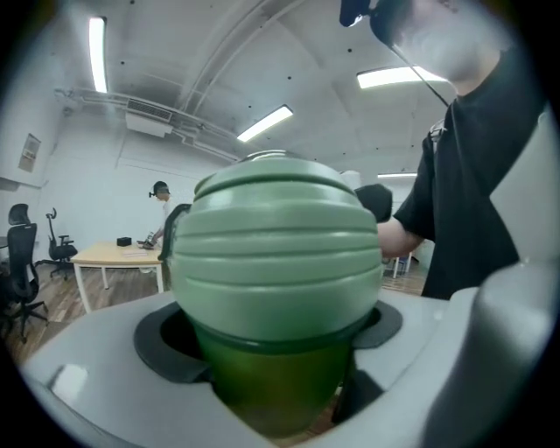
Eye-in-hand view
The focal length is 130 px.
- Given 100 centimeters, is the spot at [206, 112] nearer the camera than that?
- no
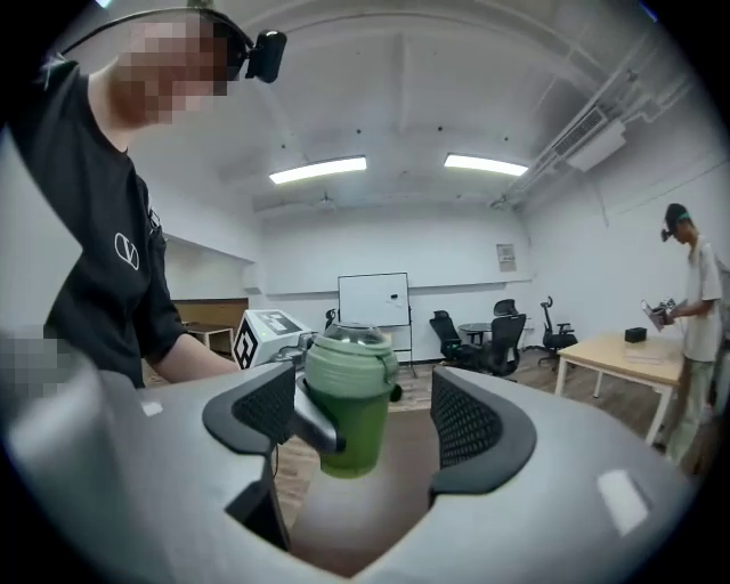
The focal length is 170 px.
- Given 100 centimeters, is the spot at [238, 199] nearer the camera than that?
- no
